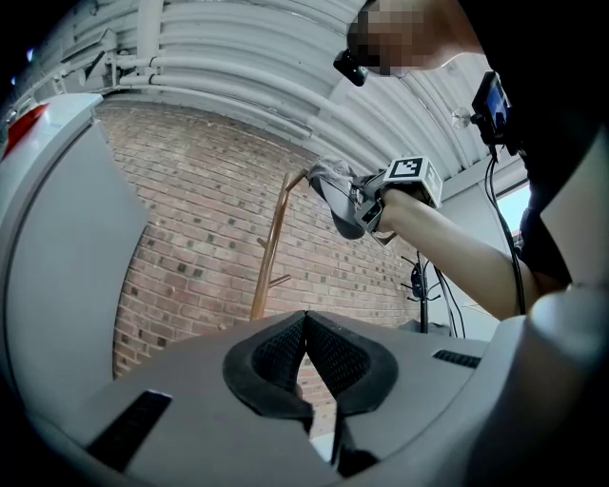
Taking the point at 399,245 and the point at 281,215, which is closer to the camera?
the point at 281,215

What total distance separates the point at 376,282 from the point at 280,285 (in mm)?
782

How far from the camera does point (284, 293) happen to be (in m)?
0.718

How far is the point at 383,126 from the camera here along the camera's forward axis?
1.120 meters

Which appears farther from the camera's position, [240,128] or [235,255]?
[240,128]

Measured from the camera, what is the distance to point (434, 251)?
0.156 m

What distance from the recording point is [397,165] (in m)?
0.206

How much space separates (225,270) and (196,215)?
0.325 meters

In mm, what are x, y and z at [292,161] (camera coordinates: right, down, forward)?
(-93, -652, 1058)

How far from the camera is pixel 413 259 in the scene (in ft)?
4.866

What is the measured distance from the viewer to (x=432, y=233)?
157 mm

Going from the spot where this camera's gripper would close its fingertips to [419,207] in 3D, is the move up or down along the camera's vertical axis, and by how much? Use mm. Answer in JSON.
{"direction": "up", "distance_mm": 104}

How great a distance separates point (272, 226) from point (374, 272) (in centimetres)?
97.1

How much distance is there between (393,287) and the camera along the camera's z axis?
1.139 m

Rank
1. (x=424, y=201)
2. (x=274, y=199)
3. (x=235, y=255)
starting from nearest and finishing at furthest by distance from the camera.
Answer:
(x=424, y=201) → (x=235, y=255) → (x=274, y=199)

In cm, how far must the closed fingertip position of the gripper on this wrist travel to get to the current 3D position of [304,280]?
69.9

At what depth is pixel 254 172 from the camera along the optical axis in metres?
0.860

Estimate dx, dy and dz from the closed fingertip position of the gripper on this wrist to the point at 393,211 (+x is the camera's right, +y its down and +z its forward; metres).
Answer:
(0.137, -0.103, 0.099)

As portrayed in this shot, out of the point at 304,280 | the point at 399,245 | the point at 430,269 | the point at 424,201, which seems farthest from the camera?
the point at 430,269

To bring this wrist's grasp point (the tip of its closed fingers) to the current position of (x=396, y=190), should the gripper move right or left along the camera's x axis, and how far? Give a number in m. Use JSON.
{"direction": "right", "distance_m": 0.145}

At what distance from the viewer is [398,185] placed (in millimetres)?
211

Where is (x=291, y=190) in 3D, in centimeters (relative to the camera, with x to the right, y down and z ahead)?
(-8.7, -35.6, 95.2)

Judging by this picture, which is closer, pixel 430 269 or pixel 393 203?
pixel 393 203

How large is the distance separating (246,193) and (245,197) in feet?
0.096

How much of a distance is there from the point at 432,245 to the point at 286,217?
782 millimetres

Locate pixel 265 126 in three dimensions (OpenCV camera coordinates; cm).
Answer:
(-34.0, -102.8, 105.0)

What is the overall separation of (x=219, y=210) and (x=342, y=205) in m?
0.653
